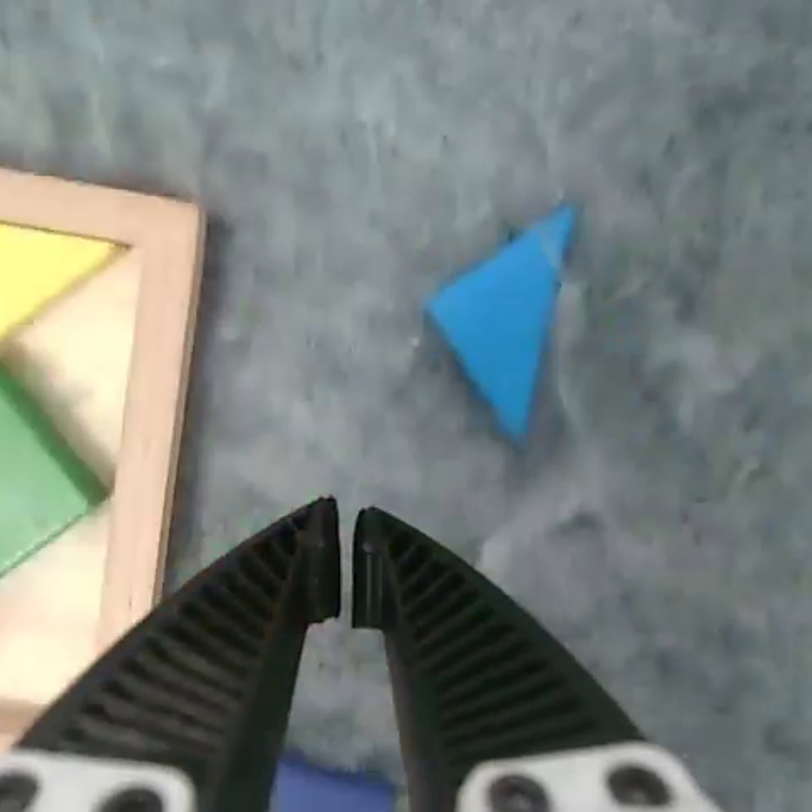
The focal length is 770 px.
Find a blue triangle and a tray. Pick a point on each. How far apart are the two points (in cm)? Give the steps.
Blue triangle: at (504, 317), depth ≈ 15.4 cm
Tray: at (161, 389), depth ≈ 15.6 cm
Offset across the image ≈ 7.1 cm
Depth offset = 15.6 − 15.4 = 0.2 cm
Straight-line distance = √(offset across the image² + depth offset²) = √(7.1² + 0.2²) = 7.1 cm
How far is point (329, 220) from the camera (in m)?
0.158
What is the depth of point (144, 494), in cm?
15.9
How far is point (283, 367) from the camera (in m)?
0.162
